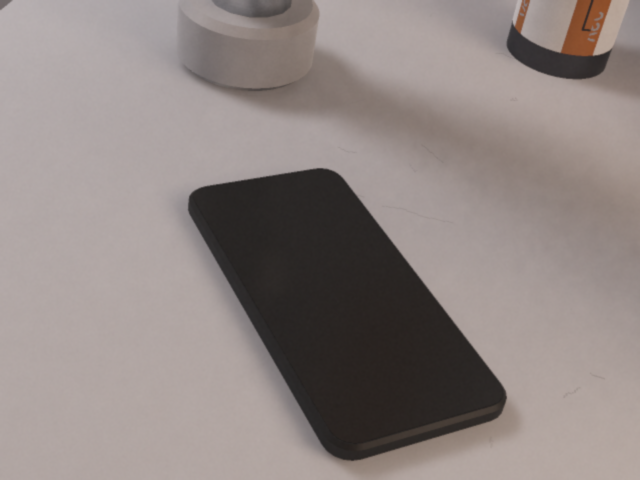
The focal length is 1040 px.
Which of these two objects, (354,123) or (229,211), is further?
(354,123)

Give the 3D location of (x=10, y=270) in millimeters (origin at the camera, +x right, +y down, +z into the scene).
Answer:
(-118, 12, 395)

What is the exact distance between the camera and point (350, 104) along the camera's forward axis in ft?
1.719

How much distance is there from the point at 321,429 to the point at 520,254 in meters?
0.144

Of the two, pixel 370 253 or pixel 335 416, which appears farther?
pixel 370 253

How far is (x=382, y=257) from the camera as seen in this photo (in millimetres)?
419

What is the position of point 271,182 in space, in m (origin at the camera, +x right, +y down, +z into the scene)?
(-0.021, -0.025, 0.449)

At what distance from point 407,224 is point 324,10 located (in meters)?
0.198

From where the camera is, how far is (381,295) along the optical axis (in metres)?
0.401

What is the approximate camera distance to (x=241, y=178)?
46.2 cm

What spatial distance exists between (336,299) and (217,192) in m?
0.078

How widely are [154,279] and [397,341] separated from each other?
3.84 inches

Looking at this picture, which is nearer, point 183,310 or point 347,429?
point 347,429

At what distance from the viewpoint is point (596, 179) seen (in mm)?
502

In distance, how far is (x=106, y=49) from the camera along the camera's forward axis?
532 millimetres

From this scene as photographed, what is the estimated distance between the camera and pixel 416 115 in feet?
1.722

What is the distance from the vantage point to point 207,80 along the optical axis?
0.520 meters
